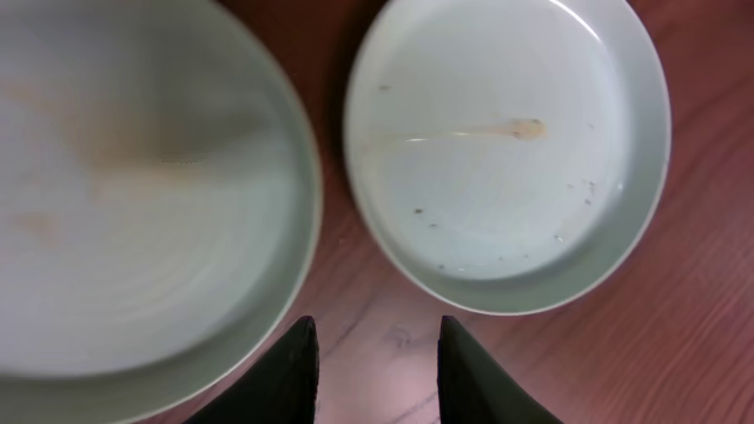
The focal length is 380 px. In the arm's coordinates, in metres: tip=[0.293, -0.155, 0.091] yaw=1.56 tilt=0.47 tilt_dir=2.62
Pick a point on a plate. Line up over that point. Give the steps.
Plate: at (509, 106)
Spot straight below the gripper: (326, 275)
Gap right in the image ≈ 0.099 m
Gap up in the image ≈ 0.089 m
Image right, in the arm's axes = (cos(yaw), sin(yaw)) = (cos(1.56), sin(1.56)) = (0.011, 1.000)
Image up, in the arm's axes = (-sin(yaw), cos(yaw)) = (-1.000, 0.011)
Move = gap right * image right + gap up * image up = 0.099 * (0.011, 1.000) + 0.089 * (-1.000, 0.011) = (-0.088, 0.100) m
Goal = tip + move = (0.293, -0.155) + (-0.088, 0.100) = (0.205, -0.055) m
Distance to move = sqrt((-0.088)^2 + 0.100^2) = 0.133 m
Already lined up (within 0.02 m)? 0.133 >= 0.02, so no
